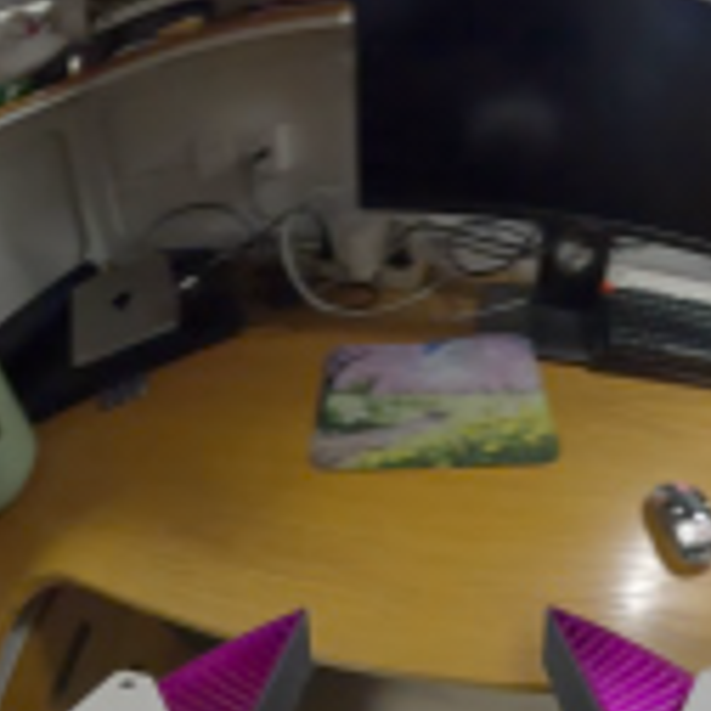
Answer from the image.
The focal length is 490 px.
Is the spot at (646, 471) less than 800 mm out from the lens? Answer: yes
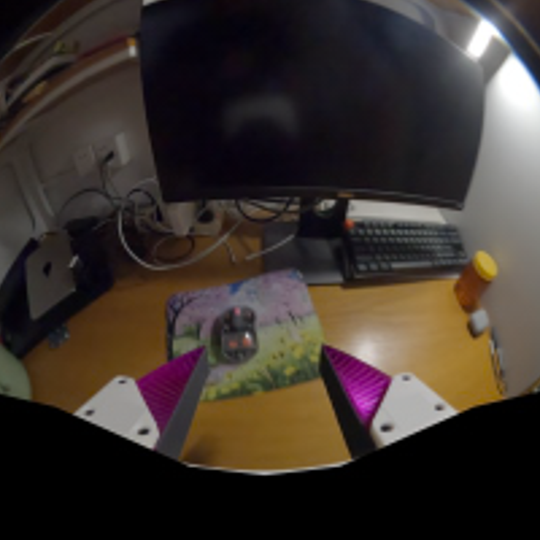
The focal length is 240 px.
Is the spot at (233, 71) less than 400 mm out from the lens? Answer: yes
